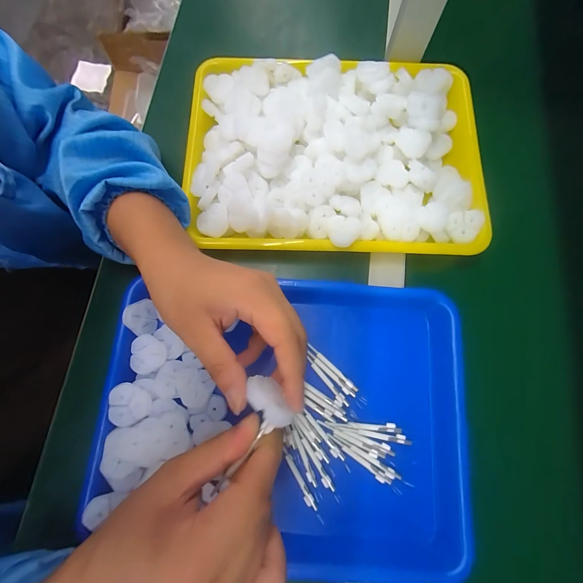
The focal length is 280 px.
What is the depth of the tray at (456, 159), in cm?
32.2
